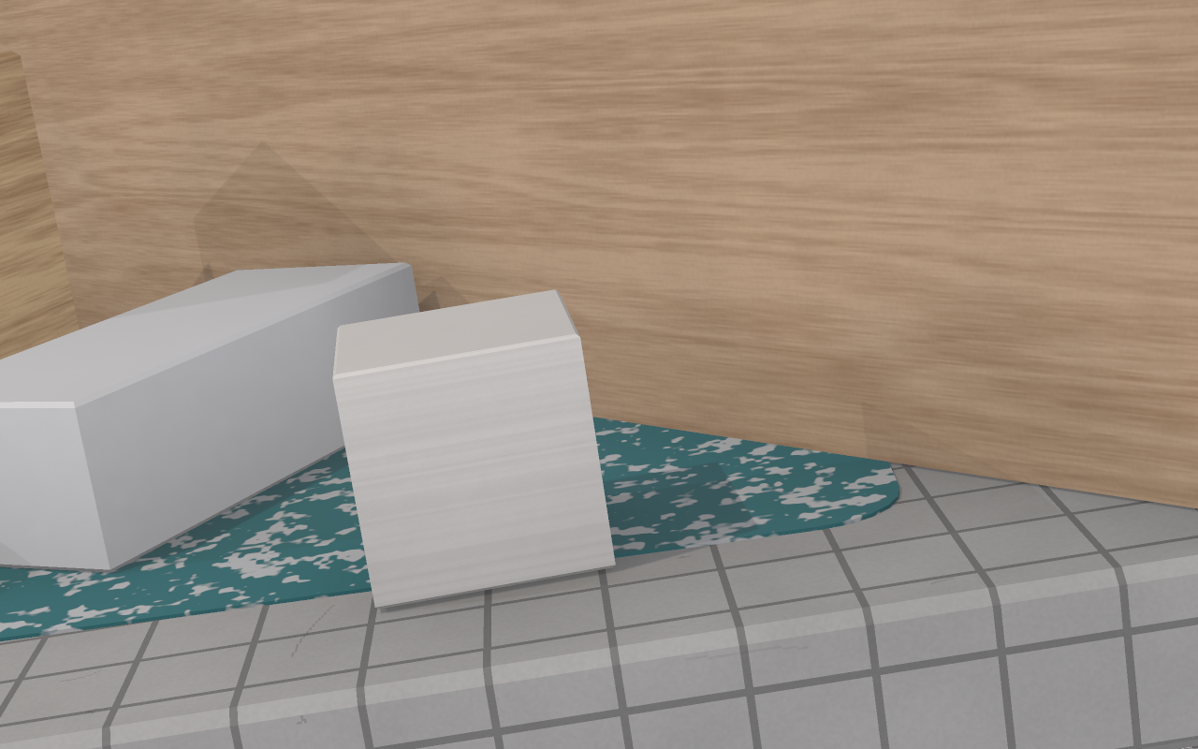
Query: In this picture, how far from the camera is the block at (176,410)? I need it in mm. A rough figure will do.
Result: about 368mm
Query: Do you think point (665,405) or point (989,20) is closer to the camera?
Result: point (989,20)
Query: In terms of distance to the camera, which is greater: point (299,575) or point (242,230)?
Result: point (242,230)
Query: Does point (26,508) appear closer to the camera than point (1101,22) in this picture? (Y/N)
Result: N
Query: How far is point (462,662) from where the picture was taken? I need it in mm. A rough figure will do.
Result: about 289mm
